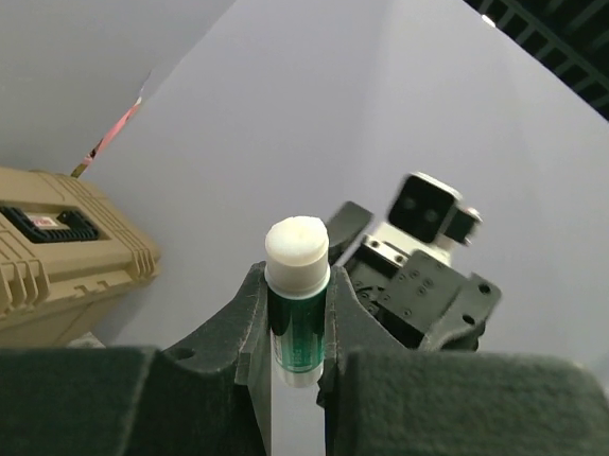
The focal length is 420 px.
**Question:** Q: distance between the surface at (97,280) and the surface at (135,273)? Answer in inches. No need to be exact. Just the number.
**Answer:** 3

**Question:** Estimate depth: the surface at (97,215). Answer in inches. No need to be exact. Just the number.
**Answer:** 27

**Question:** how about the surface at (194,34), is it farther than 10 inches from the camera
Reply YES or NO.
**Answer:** YES.

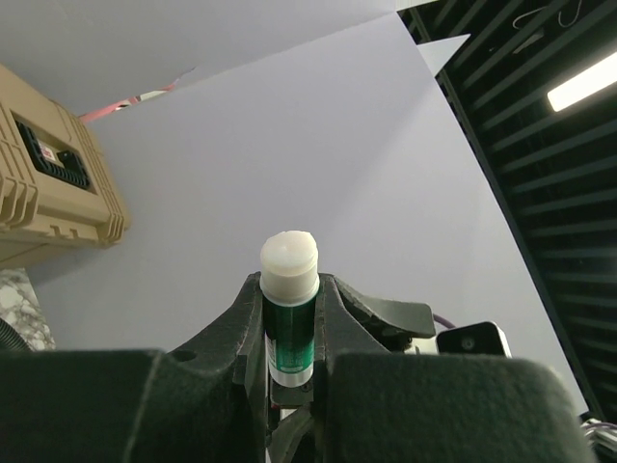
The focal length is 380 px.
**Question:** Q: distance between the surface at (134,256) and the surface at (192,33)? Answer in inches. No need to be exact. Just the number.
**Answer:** 17

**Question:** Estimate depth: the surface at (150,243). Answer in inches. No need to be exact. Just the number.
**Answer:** 30

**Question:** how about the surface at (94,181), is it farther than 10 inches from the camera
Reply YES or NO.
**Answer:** YES.

